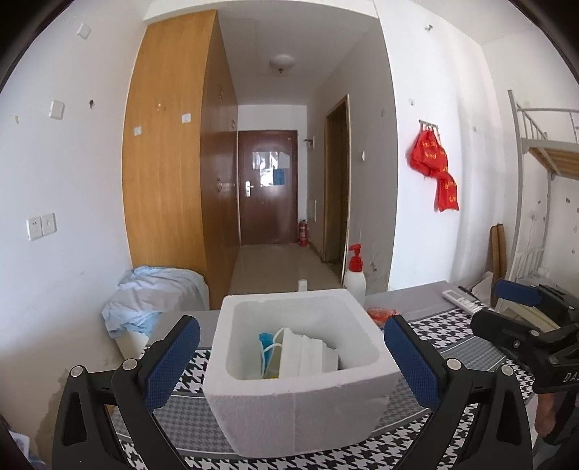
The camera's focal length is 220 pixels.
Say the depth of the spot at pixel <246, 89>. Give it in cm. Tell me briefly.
257 centimetres or so.
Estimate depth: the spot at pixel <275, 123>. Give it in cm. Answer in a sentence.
I'd say 340 centimetres.
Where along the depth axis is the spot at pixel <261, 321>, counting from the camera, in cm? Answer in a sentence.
It's 30 centimetres away.
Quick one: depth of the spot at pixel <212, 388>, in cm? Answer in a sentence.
That's 14 centimetres.
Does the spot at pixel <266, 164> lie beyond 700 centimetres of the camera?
No.
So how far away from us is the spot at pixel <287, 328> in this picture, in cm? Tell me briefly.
Approximately 30 centimetres.
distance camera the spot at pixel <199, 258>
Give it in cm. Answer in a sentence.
That's 137 centimetres.
